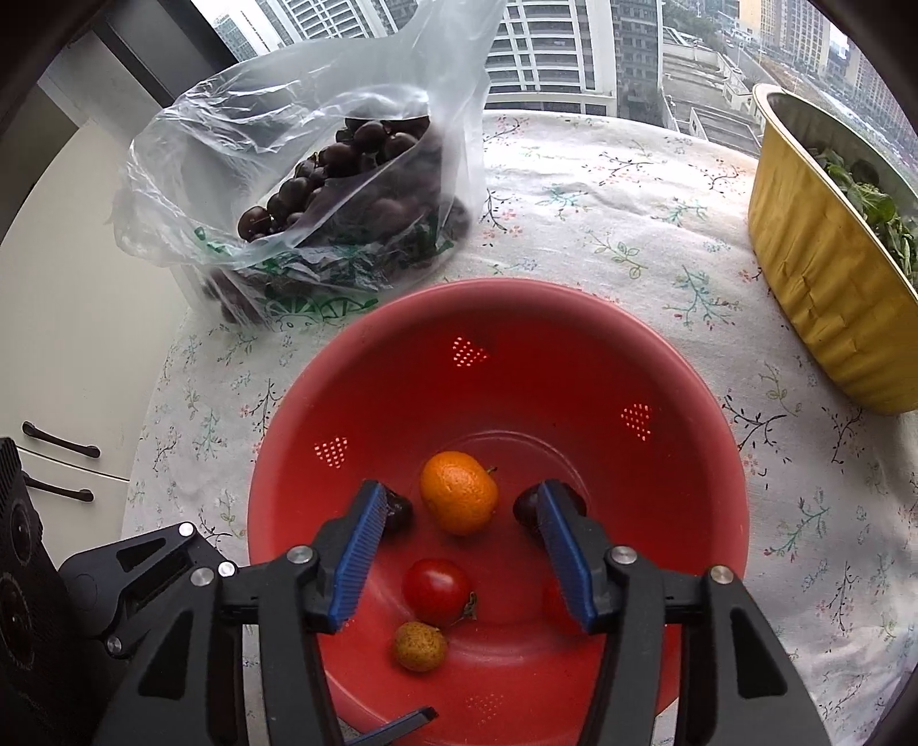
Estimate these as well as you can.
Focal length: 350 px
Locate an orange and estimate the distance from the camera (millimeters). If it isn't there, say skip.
(459, 492), 141mm
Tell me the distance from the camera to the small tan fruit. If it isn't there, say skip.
121mm
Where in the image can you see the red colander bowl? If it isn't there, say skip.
(574, 345)
